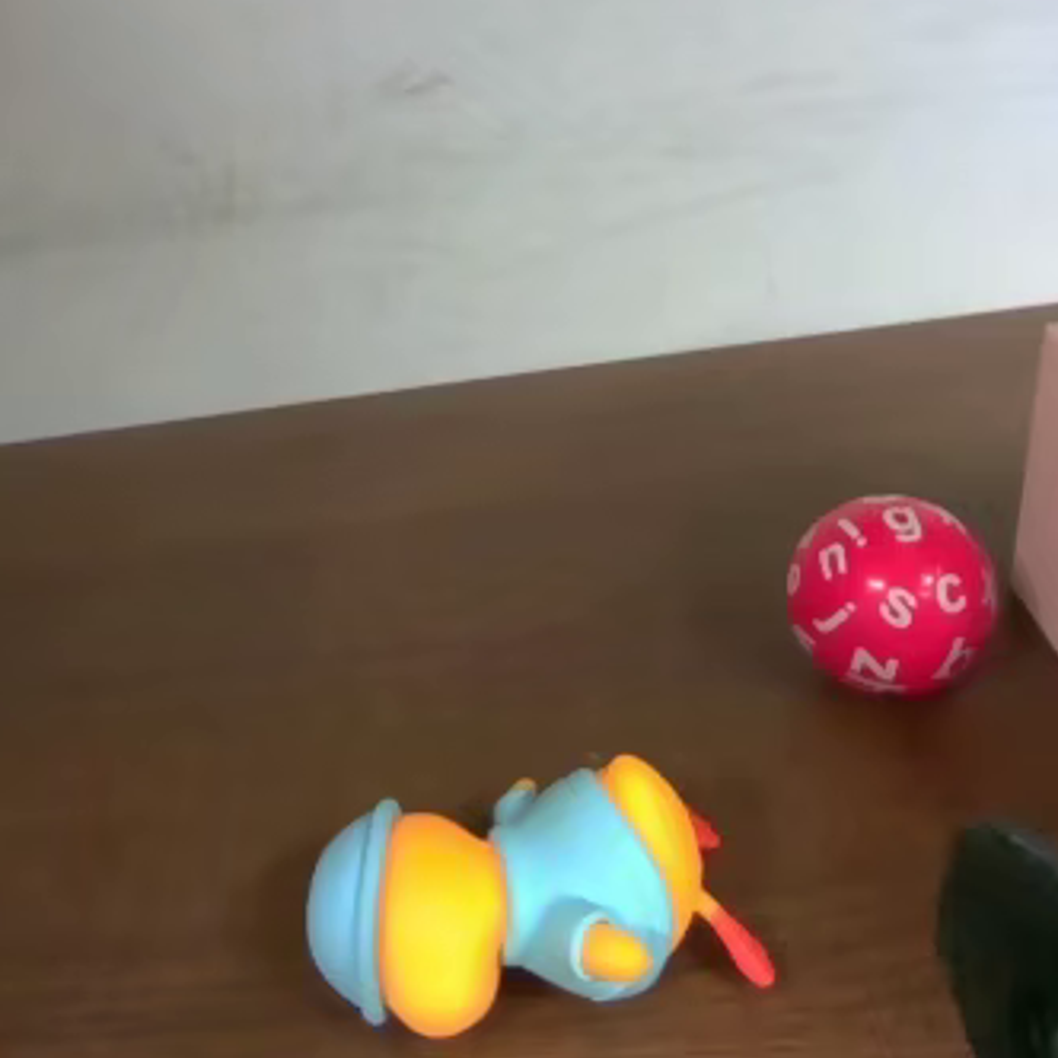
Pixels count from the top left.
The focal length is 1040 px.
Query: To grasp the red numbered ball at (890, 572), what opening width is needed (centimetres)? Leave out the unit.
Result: 6.2
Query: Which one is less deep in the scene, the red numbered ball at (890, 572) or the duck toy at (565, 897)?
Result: duck toy
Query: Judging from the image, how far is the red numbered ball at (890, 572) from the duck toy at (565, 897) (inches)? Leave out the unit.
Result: 5.8
